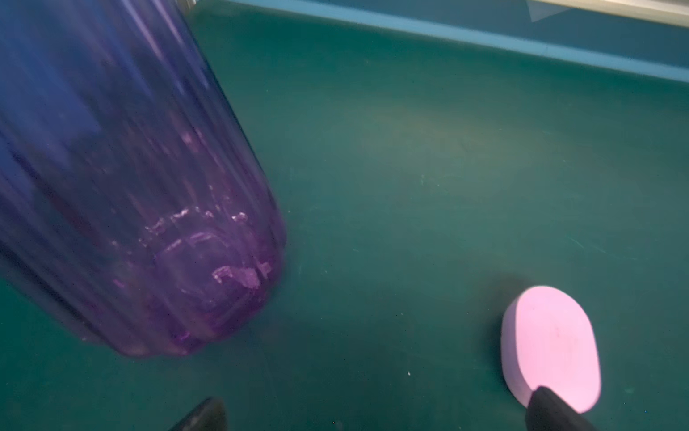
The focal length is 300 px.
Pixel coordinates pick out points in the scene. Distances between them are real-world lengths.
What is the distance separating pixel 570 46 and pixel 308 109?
1.004 feet

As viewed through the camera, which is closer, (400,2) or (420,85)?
(420,85)

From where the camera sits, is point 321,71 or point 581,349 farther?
point 321,71

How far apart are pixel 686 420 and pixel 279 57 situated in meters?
0.39

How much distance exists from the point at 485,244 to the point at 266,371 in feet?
0.50

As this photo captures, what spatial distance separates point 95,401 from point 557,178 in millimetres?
320

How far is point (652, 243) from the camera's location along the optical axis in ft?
0.65

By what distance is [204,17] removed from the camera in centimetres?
34.9

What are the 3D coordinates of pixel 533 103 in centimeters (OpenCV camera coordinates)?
(18.8, -10.3, 28.5)

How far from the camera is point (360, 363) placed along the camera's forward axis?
15.6 cm

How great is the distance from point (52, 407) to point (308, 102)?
239 millimetres

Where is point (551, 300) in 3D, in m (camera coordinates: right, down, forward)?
(0.111, 0.043, 0.149)

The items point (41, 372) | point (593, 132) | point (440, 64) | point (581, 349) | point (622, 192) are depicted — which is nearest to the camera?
point (581, 349)

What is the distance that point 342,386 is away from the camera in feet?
0.49

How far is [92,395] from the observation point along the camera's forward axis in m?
0.15

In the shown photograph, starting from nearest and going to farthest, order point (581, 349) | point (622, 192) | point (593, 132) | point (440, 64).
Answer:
point (581, 349) → point (622, 192) → point (593, 132) → point (440, 64)

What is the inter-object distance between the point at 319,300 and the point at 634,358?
18.6cm

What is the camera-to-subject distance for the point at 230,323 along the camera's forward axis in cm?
16.2

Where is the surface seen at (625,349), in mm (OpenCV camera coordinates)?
(165, 74, 158)

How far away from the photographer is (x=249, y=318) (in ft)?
0.55

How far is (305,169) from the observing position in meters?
0.23

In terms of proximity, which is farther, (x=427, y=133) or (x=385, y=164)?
(x=427, y=133)

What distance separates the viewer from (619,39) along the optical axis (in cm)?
30.8
